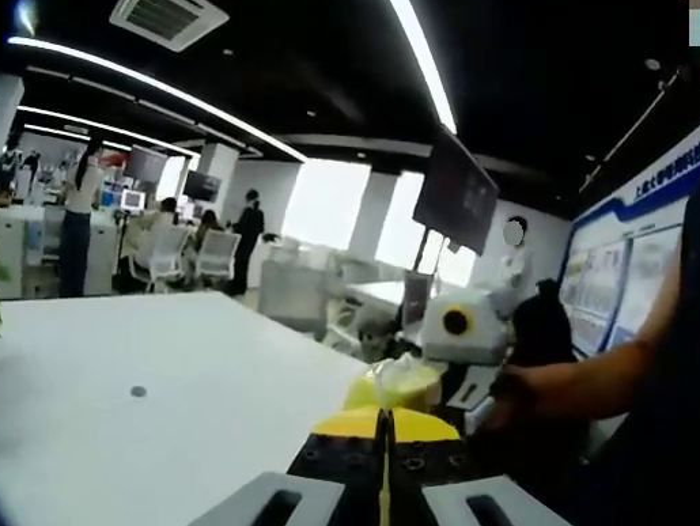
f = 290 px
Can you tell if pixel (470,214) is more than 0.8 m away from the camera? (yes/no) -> Yes
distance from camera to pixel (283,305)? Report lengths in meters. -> Roughly 1.623 m
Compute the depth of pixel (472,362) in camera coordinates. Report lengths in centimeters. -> Roughly 21.8 cm
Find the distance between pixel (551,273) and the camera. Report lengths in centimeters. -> Roughly 362.7 cm
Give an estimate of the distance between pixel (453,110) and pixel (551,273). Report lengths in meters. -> Roughly 2.953 m
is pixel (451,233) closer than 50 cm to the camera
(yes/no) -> No
